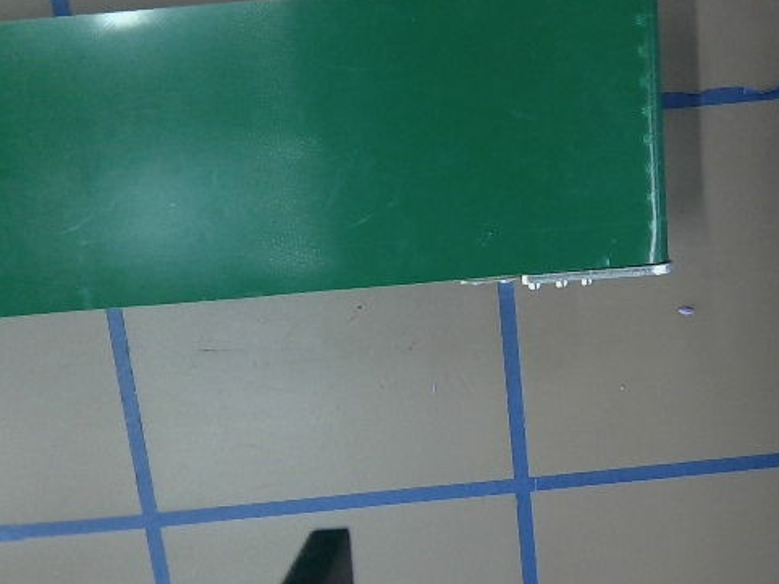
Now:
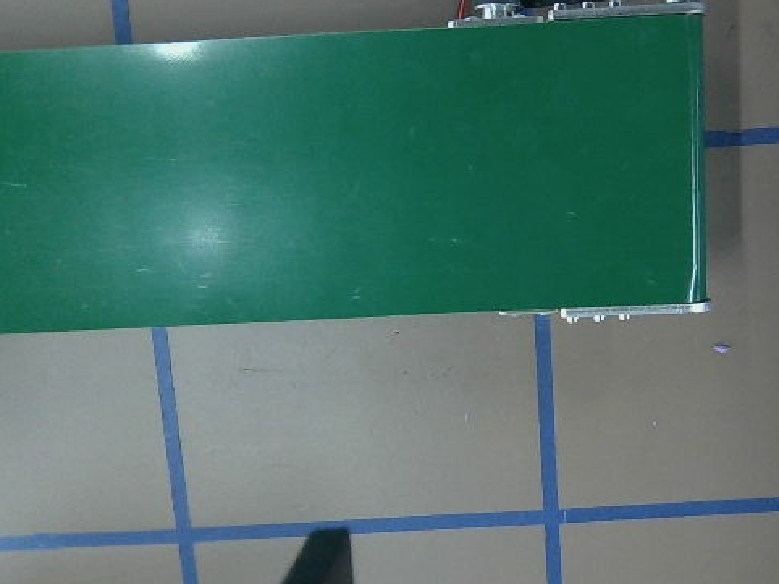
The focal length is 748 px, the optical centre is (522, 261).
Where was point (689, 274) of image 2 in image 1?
[649, 236]
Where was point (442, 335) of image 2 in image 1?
[405, 308]
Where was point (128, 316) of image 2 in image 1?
[78, 298]
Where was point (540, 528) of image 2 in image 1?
[511, 497]
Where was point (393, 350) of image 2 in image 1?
[356, 324]
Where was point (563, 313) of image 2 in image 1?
[524, 279]
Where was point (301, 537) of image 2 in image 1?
[273, 520]
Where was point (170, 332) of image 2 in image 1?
[126, 314]
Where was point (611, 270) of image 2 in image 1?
[572, 235]
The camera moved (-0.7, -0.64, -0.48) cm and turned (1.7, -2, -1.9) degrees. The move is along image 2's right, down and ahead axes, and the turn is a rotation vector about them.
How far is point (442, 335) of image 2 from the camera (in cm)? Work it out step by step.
Match in image 1: (405, 308)
Lens distortion: small
With the camera's turn undone = (405, 308) rotated by (-1.7, 2, 1.9) degrees = (430, 327)
Parallax in x = 430 − 442 = -12 px
Pixels from centre = 430 − 522 = -92 px
Depth = (focal length × move right − pixels from centre × move ahead) / parallax = (748 × (-0.7) − (-92) × (-0.48)) / (-12) = (-523.6 − 44.16) / (-12) = -567.76 / (-12) = 47.3 cm
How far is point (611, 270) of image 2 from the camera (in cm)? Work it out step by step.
Match in image 1: (572, 235)
Lens distortion: small
With the camera's turn undone = (572, 235) rotated by (-1.7, 2, 1.9) degrees = (599, 259)
Parallax in x = 599 − 611 = -12 px
Pixels from centre = 599 − 522 = 77 px
Depth = (focal length × move right − pixels from centre × move ahead) / parallax = (748 × (-0.7) − 77 × (-0.48)) / (-12) = (-523.6 − (-36.96)) / (-12) = -486.64 / (-12) = 40.6 cm
